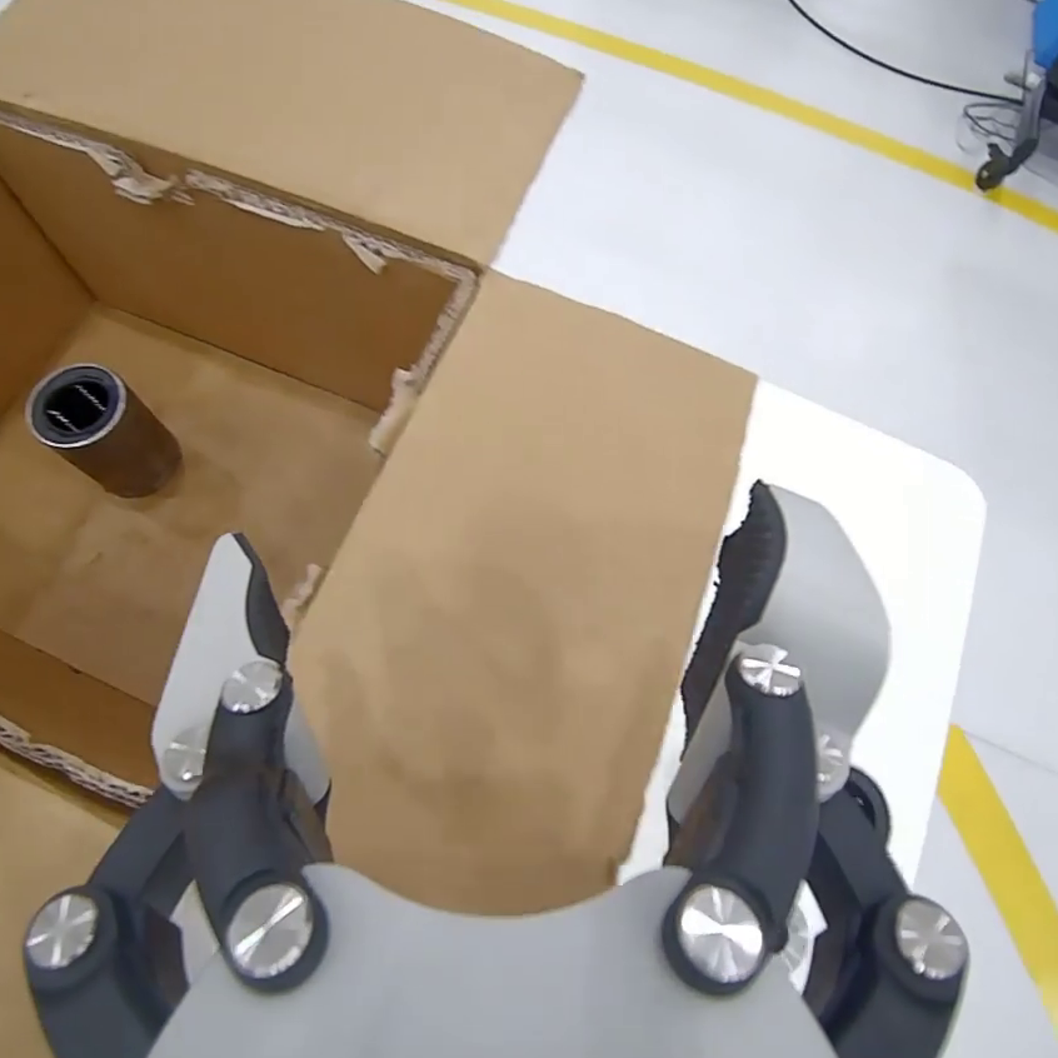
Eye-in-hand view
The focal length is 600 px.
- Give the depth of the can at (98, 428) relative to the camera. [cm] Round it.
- Depth: 30 centimeters.
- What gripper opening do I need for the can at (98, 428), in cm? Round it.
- Close to 5 centimeters.
